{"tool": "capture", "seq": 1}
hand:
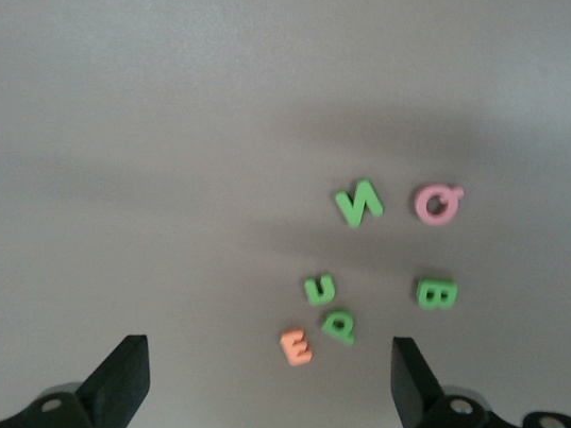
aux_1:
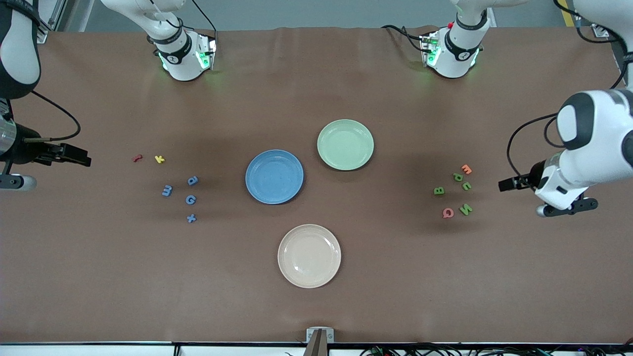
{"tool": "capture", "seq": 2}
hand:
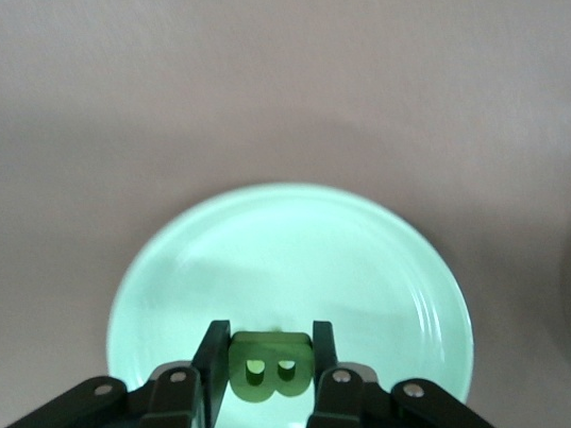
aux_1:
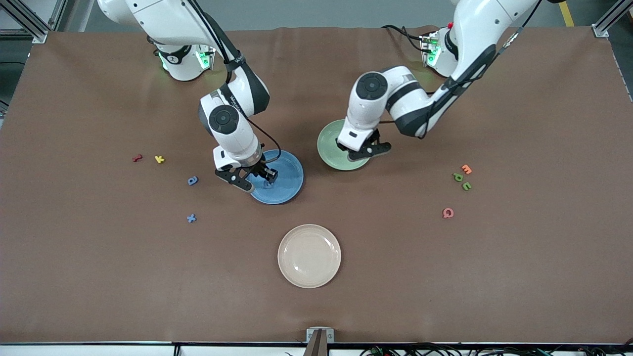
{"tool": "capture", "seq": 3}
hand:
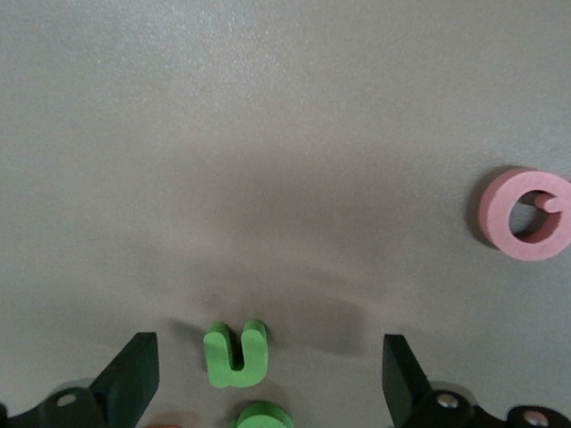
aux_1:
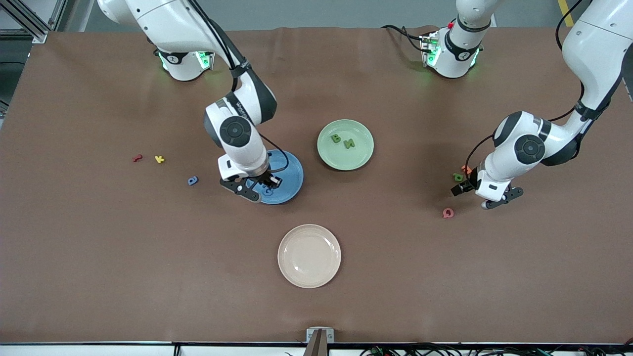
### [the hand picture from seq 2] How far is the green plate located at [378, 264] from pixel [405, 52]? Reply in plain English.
distance from the green plate located at [378, 264] to pixel [405, 52] is roughly 11.6 cm

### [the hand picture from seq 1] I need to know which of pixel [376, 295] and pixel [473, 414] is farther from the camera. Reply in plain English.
Of pixel [376, 295] and pixel [473, 414], the one with the larger depth is pixel [376, 295].

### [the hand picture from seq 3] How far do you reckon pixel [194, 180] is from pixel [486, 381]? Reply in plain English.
The segment joining pixel [194, 180] and pixel [486, 381] has a length of 14.0 cm.

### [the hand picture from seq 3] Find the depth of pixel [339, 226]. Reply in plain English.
Along the camera's viewing axis, pixel [339, 226] is 15.3 cm out.

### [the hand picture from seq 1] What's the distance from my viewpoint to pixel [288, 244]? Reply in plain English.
In camera coordinates, pixel [288, 244] has a depth of 35.4 cm.

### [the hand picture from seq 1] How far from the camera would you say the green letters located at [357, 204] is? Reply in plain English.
The green letters located at [357, 204] is at a depth of 33.3 cm.

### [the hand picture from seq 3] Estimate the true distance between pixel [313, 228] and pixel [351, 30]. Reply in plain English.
distance from pixel [313, 228] to pixel [351, 30] is roughly 7.1 cm

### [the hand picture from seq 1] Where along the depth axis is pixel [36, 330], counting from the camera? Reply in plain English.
The range from the camera to pixel [36, 330] is 39.8 cm.

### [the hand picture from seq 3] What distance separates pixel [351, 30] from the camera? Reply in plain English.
Pixel [351, 30] appears at a camera distance of 13.8 cm.

